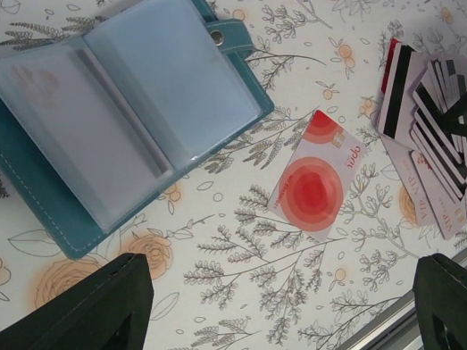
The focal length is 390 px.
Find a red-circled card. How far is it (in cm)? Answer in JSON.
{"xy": [305, 200], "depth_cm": 28.1}
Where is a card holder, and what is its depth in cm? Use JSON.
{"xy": [145, 167], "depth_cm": 21.8}
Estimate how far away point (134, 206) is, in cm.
20.5
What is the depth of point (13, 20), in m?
0.214
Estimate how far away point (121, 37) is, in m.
0.224
